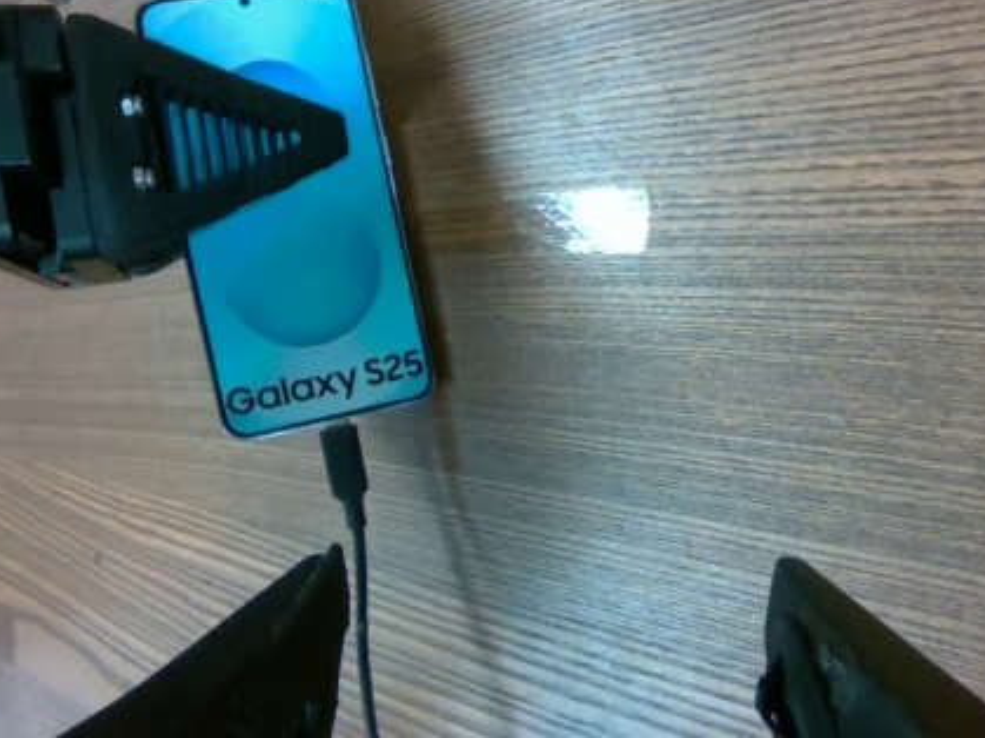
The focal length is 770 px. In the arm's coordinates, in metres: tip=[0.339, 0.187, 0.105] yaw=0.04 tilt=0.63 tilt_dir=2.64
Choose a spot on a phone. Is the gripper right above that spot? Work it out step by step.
Phone: at (299, 266)
Spot straight below the gripper: (800, 405)
Error right in the image ≈ -0.153 m
Error up in the image ≈ 0.031 m
Image right, in the arm's axes = (cos(yaw), sin(yaw)) = (cos(0.04), sin(0.04)) = (0.999, 0.040)
Image up, in the arm's axes = (-sin(yaw), cos(yaw)) = (-0.040, 0.999)
Move = error right * image right + error up * image up = -0.153 * (0.999, 0.040) + 0.031 * (-0.040, 0.999) = (-0.154, 0.025) m
Target = tip + move = (0.339, 0.187) + (-0.154, 0.025) = (0.185, 0.212) m
Length of the move = sqrt((-0.154)^2 + 0.025^2) = 0.156 m
Lined up (within 0.02 m)? 0.156 >= 0.02, so no
